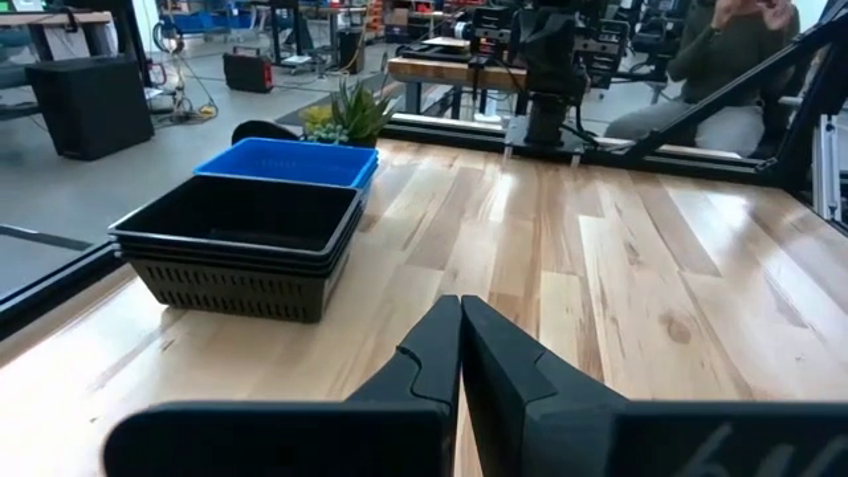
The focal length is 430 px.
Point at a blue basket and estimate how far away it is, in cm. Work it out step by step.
Location: (263, 159)
Edge pixels: (223, 152), (373, 175)
Size in pixels = sqrt((373 - 223)**2 + (175 - 152)**2) = 152 px
Actual size ~ 16.4 cm
Depth = focal length * actual size / size in pixels = 430 * 16.4 / 152 = 46.4 cm
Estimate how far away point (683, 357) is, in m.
0.322
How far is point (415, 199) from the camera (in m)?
0.544
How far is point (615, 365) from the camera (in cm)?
31.2
